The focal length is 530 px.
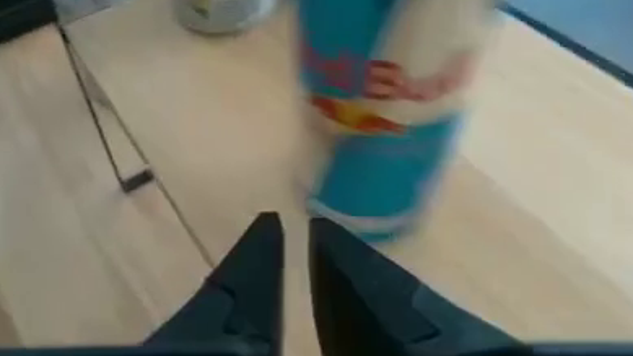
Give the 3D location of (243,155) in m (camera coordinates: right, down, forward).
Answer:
(-0.031, -0.010, 0.217)

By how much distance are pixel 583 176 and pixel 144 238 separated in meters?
0.268

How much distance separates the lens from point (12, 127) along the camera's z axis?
16.35 inches

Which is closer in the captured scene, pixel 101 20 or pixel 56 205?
pixel 101 20

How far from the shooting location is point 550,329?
0.179 m

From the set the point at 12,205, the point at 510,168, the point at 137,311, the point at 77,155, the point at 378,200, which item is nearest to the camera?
the point at 378,200

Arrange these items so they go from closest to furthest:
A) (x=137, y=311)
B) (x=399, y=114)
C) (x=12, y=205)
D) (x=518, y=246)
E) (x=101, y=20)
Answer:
(x=399, y=114) → (x=518, y=246) → (x=101, y=20) → (x=137, y=311) → (x=12, y=205)

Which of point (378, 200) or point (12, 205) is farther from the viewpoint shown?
point (12, 205)

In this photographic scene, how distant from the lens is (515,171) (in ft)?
0.711

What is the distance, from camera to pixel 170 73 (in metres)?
0.246

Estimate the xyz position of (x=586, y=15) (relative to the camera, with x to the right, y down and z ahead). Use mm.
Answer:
(933, -571, 1907)

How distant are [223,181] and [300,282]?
2.07 inches

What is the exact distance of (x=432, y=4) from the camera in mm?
115

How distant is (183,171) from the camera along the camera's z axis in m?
0.212

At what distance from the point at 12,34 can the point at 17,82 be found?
7.1 centimetres

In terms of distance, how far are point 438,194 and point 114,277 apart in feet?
0.756

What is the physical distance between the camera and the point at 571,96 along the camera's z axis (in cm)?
24.3

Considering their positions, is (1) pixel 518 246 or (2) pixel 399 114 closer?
(2) pixel 399 114

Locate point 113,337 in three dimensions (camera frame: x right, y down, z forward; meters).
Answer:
(-0.125, 0.098, 0.317)

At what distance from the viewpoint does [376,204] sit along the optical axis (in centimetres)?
17.3

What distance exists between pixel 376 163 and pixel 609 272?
95mm

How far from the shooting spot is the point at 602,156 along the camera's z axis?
0.731ft

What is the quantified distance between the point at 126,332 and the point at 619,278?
0.261 m
